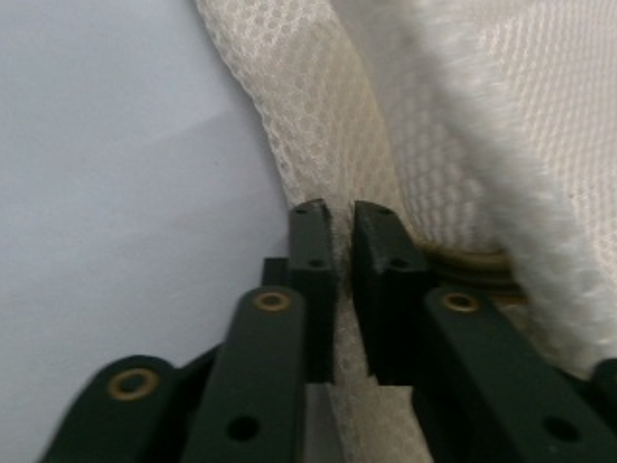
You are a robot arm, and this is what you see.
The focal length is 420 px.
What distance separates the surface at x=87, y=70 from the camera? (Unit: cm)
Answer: I'd estimate 12.3 centimetres.
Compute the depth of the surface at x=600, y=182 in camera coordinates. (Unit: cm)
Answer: Its depth is about 18.9 centimetres.
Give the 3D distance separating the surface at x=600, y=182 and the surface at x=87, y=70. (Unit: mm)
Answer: ~210 millimetres
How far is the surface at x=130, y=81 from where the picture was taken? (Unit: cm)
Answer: 12.7 centimetres from the camera.
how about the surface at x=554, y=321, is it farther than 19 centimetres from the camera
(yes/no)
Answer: no
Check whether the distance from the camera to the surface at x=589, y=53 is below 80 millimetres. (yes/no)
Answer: no
